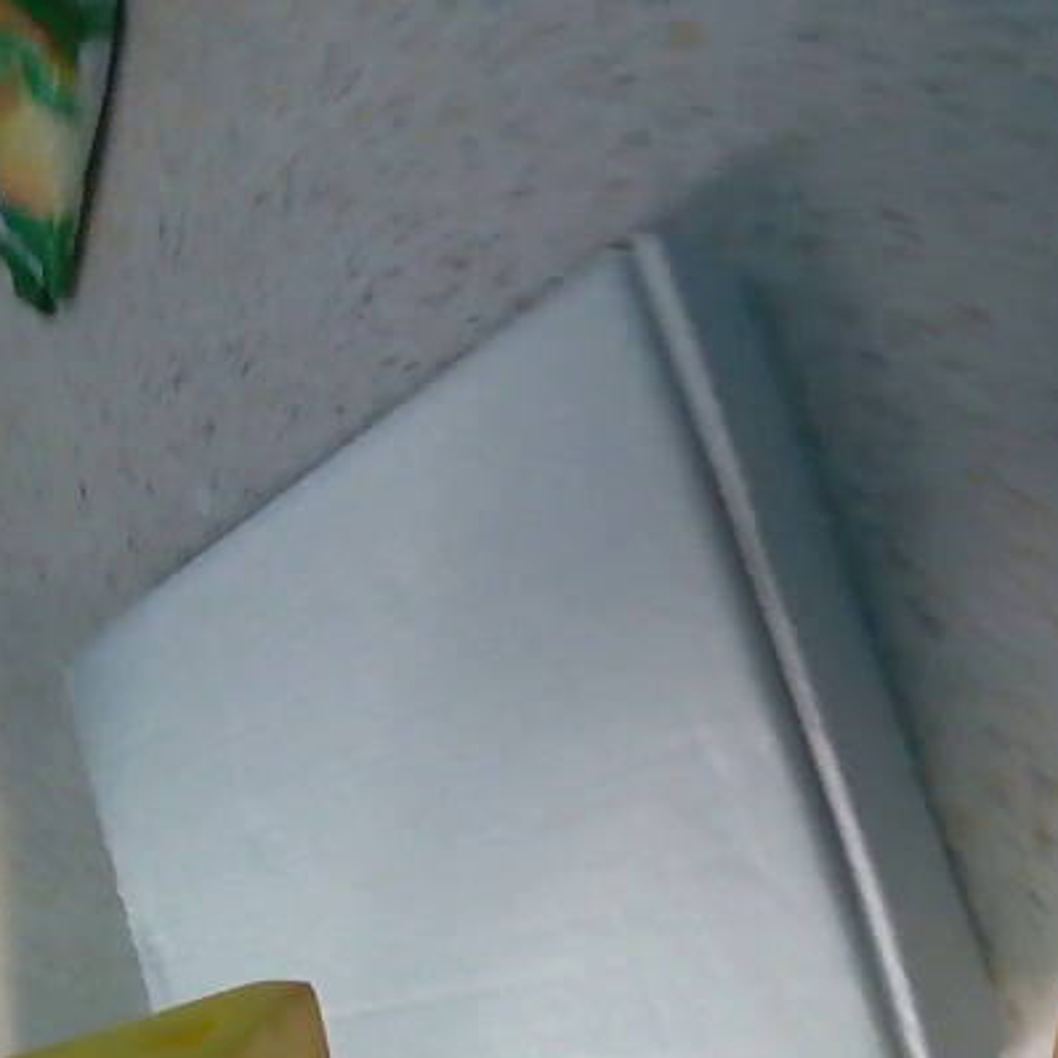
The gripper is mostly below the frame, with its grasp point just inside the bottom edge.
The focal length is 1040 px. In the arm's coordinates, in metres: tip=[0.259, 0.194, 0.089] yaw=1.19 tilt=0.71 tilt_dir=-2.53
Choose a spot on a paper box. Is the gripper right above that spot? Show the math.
Paper box: at (511, 851)
Going straight down, the gripper lands at: (997, 834)
Offset right in the image ≈ -0.068 m
Offset up in the image ≈ -0.006 m
Image right, in the arm's axes = (cos(yaw), sin(yaw)) = (cos(1.19), sin(1.19)) = (0.372, 0.928)
Image up, in the arm's axes = (-sin(yaw), cos(yaw)) = (-0.928, 0.372)
Move = offset right · image right + offset up · image up = -0.068 · (0.372, 0.928) + (-0.006) · (-0.928, 0.372) = (-0.020, -0.065) m
Goal = tip + move = (0.259, 0.194) + (-0.020, -0.065) = (0.239, 0.129) m
Length of the move = √((-0.020)² + (-0.065)²) = 0.068 m
Lined up (within 0.02 m)? 0.068 ≥ 0.02, so no
